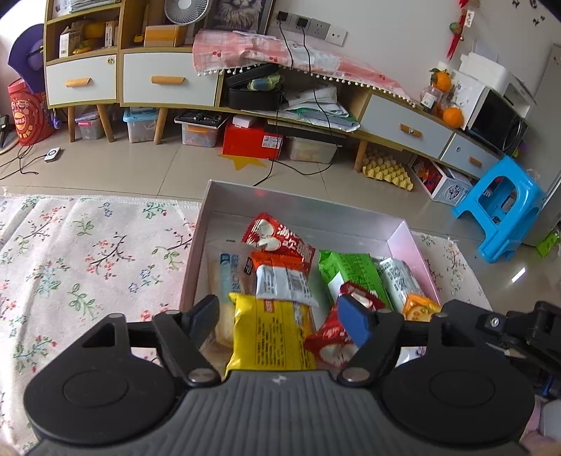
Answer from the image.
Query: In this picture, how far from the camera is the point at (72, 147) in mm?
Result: Approx. 812 mm.
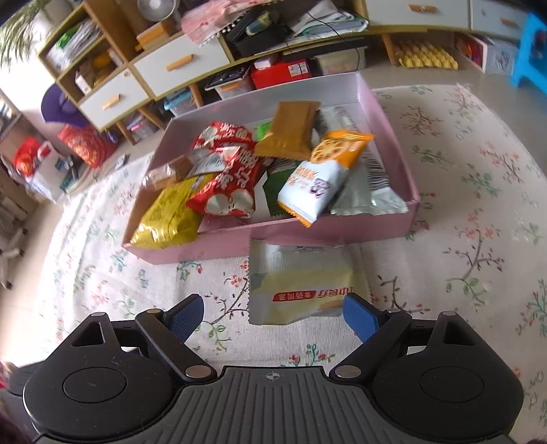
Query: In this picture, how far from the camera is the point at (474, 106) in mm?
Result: Approx. 218 mm.
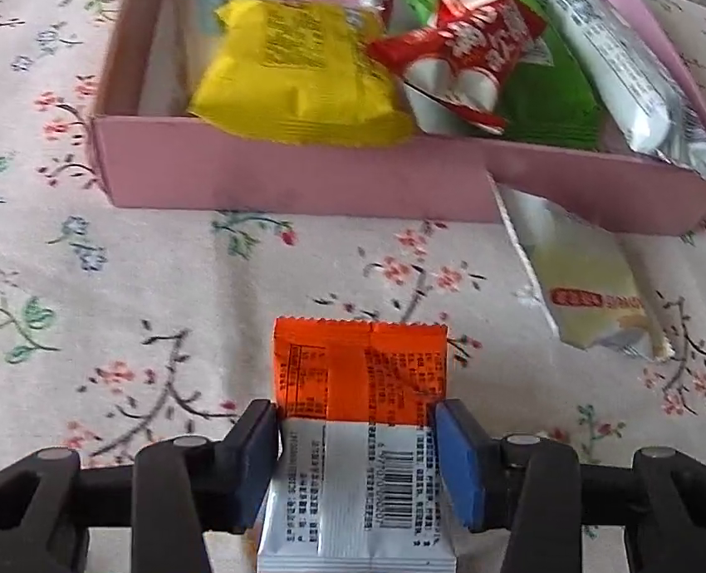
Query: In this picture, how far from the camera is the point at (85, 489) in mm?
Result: Approx. 88 mm.
